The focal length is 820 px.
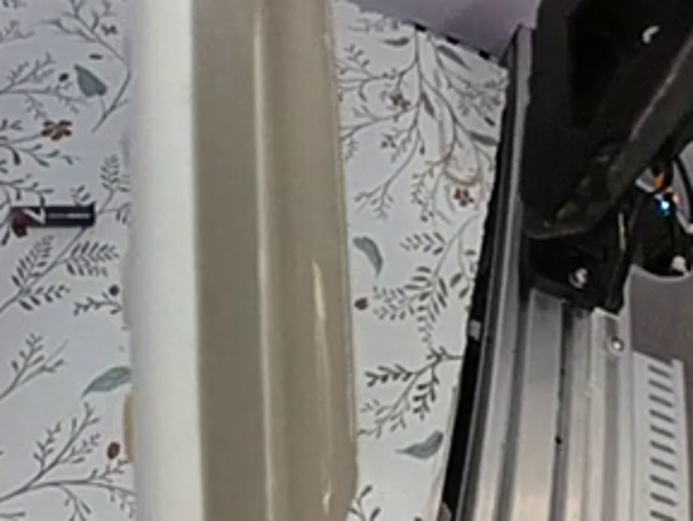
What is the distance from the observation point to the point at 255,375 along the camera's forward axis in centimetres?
6.9

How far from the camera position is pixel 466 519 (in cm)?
36.7

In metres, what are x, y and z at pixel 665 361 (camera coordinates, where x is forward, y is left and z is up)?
(0.473, -0.195, -0.061)

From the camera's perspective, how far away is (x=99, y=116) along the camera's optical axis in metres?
0.461

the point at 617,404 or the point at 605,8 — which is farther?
the point at 617,404

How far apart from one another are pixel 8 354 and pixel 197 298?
12.23 inches

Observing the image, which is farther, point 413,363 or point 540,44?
point 413,363

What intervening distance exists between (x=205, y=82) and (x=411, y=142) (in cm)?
47.0

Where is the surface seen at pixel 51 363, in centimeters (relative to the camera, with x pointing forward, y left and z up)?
(35.0, 13.2, -4.7)

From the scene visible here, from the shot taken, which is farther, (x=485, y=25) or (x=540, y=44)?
(x=485, y=25)

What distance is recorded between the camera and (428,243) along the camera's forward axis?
478 mm

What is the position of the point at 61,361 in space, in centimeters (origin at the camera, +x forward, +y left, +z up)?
(35.2, 12.8, -4.6)

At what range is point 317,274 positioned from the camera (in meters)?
0.080

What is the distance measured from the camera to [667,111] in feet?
0.392

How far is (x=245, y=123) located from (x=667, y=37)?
0.084 meters

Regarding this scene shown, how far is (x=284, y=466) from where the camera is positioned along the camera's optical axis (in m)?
0.069

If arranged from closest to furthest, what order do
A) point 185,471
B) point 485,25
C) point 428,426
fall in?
1. point 185,471
2. point 428,426
3. point 485,25

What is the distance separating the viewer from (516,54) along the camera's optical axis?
664mm

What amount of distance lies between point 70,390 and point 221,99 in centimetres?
30.2

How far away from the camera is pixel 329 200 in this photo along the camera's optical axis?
84mm

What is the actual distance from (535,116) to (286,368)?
94 mm

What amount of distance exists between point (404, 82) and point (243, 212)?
1.726 ft

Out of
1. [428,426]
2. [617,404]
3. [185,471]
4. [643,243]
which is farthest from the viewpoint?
[643,243]
